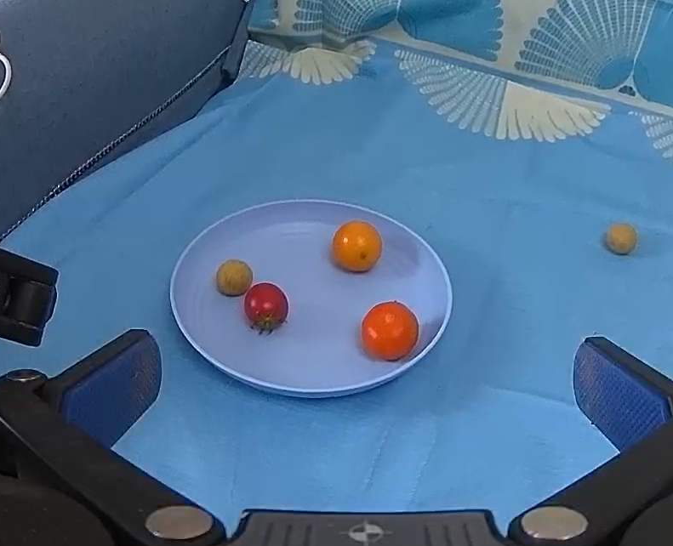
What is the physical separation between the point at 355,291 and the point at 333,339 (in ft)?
0.170

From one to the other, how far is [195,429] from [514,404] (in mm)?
200

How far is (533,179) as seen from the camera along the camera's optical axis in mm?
587

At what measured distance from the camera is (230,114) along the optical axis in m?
0.632

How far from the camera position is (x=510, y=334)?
0.441 metres

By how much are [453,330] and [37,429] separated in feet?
1.276

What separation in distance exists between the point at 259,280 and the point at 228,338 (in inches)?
2.46

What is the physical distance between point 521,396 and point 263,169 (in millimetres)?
317

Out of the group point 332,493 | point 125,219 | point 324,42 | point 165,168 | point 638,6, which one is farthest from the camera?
point 324,42

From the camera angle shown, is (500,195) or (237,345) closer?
(237,345)

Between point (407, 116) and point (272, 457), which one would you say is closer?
point (272, 457)

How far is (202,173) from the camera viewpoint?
568 millimetres

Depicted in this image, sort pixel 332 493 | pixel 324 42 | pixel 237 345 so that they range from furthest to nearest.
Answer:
pixel 324 42 > pixel 237 345 > pixel 332 493

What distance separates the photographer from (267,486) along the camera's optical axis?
34.9 cm

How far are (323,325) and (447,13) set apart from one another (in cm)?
45.5

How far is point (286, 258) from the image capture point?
1.607 feet

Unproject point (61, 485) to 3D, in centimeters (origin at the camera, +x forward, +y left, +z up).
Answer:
(6.8, 3.3, -2.6)

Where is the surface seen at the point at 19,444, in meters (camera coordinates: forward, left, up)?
(0.075, 0.042, -0.024)

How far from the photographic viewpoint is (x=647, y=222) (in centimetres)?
53.8

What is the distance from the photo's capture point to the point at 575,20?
0.663 meters

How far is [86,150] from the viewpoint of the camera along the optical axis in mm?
524

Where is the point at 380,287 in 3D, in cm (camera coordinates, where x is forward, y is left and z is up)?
(47.3, -3.3, -1.1)

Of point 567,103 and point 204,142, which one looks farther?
point 567,103
